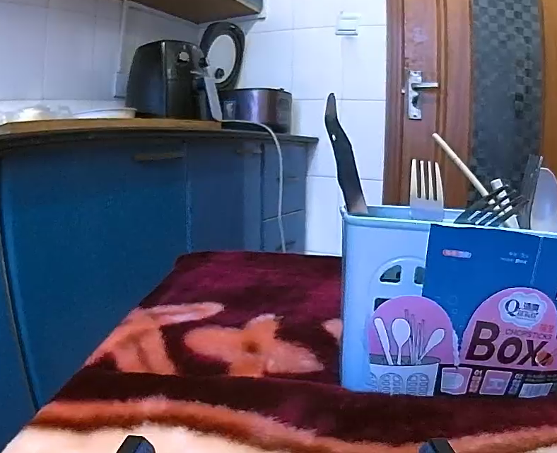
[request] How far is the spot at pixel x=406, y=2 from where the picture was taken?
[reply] 139.8 centimetres
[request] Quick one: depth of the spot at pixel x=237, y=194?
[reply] 118.3 centimetres
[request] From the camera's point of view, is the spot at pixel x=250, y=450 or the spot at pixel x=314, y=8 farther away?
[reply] The spot at pixel x=314, y=8
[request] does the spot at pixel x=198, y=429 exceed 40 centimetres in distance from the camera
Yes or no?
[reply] No
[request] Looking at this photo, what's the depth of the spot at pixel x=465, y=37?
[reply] 134.3 centimetres
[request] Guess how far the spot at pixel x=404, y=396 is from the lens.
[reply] 24.0 centimetres
